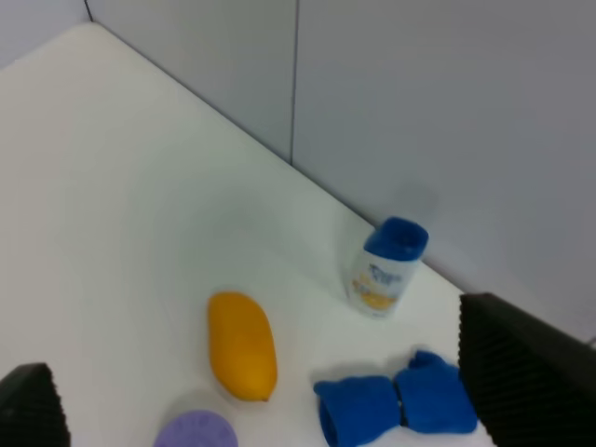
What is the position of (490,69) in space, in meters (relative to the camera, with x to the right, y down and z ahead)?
(0.138, -0.112, 0.403)

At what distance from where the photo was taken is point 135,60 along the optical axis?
0.812 metres

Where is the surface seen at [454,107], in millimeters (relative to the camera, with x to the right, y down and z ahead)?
(127, -96, 452)

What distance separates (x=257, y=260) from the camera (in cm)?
64.0

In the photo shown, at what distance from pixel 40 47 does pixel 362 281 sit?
595 millimetres

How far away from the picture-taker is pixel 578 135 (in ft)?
1.282

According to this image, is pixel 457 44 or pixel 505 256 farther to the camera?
pixel 505 256

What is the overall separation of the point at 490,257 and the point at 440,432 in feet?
0.575

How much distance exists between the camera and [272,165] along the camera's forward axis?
716 mm

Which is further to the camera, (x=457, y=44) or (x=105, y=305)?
(x=105, y=305)

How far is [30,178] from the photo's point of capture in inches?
27.06

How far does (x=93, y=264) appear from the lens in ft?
2.050

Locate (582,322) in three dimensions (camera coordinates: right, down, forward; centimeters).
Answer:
(27.0, 9.0, 53.4)

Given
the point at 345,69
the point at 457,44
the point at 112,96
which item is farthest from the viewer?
the point at 112,96

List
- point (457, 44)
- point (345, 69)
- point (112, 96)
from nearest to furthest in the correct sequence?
point (457, 44)
point (345, 69)
point (112, 96)

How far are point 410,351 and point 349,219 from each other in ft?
0.570

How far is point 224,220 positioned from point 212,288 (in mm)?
90

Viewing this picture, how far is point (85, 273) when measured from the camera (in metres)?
0.619

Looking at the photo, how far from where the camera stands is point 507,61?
388mm

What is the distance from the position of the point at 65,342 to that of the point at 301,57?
14.59 inches

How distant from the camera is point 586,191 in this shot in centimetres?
42.4

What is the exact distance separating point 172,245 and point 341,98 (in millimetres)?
255

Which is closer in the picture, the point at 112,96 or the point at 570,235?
the point at 570,235
